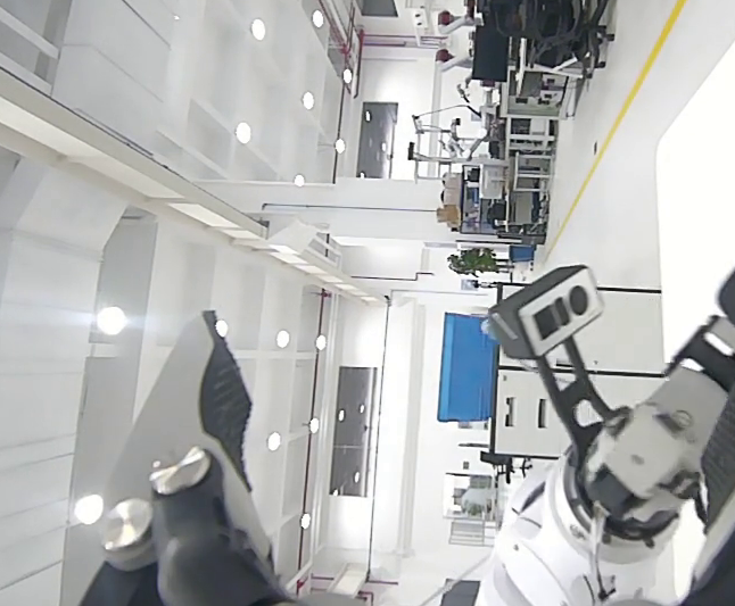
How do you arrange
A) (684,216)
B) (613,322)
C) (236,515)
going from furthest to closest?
1. (613,322)
2. (684,216)
3. (236,515)

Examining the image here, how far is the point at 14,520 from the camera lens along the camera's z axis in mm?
4277

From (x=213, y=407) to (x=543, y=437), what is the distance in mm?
2403

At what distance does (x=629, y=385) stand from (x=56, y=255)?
167.89 inches

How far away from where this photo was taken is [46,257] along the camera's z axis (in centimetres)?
443.4

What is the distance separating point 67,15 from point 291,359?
16.017 feet

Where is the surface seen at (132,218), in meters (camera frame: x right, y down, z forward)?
(-2.144, -0.814, 5.403)

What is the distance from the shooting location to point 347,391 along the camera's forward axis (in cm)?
830.6

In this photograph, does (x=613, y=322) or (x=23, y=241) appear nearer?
(x=613, y=322)

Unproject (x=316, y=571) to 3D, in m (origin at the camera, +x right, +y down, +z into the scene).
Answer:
(-0.664, 3.750, 8.013)

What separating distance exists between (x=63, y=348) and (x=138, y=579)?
5156 millimetres

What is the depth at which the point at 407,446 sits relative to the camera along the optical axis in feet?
25.173

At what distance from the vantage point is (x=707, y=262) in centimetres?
54.6

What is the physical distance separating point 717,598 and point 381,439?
313.95 inches

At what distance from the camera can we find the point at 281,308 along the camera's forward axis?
7.721 metres

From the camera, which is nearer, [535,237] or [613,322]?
[613,322]

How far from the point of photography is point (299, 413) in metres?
7.939

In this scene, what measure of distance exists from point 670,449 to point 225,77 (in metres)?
6.835

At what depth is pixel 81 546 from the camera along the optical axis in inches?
193.72

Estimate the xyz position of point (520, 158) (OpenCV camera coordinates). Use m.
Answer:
(1.879, -1.784, 6.349)

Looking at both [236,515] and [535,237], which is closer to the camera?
[236,515]

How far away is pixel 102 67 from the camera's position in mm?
4255

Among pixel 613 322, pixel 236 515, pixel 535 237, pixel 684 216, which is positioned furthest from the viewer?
pixel 535 237
